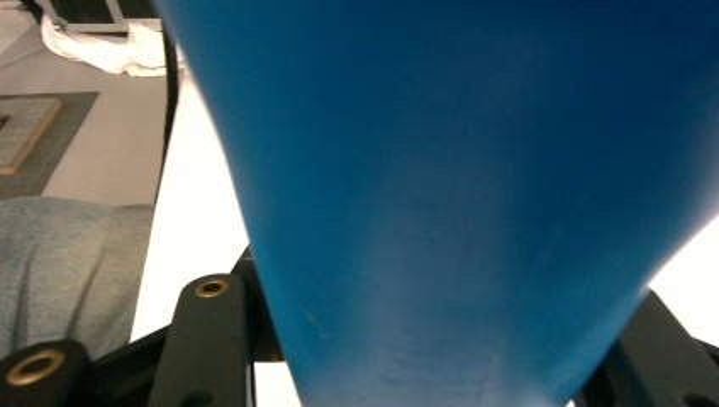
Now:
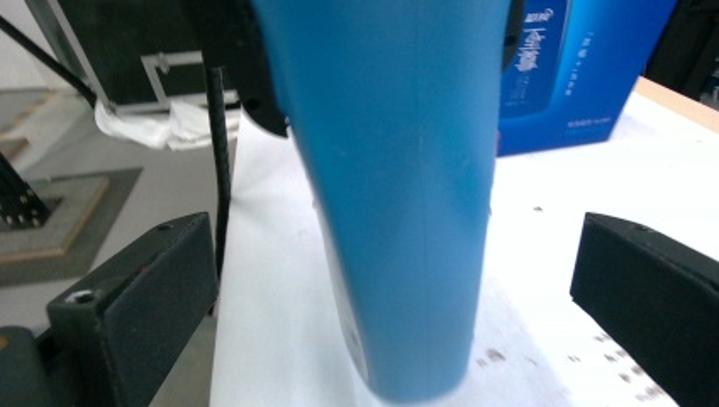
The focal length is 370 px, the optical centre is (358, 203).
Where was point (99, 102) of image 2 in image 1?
[46, 18]
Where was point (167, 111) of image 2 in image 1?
[124, 33]
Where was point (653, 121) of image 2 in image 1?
hidden
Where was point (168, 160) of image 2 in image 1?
[127, 87]
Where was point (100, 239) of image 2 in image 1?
[54, 162]
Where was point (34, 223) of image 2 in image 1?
out of view
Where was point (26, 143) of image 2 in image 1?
out of view
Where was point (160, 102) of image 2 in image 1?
[117, 24]
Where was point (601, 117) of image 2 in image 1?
hidden
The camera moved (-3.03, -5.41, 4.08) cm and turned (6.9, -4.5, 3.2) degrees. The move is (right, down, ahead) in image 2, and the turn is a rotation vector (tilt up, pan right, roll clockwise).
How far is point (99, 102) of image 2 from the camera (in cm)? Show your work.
In image 1: (46, 18)
Lens distortion: small
Corrected for the turn = (46, 18) rotated by (-6.9, 4.5, -3.2) degrees = (98, 94)
Shift in y = 94 - 102 = -8 px, too small to triangulate
Depth by eye ~ 179.6 cm
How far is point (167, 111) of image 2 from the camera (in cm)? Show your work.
In image 1: (124, 33)
Lens distortion: small
Corrected for the turn = (124, 33) rotated by (-6.9, 4.5, -3.2) degrees = (165, 102)
Shift in y = 102 - 111 = -9 px, too small to triangulate
Depth by eye ~ 182.0 cm
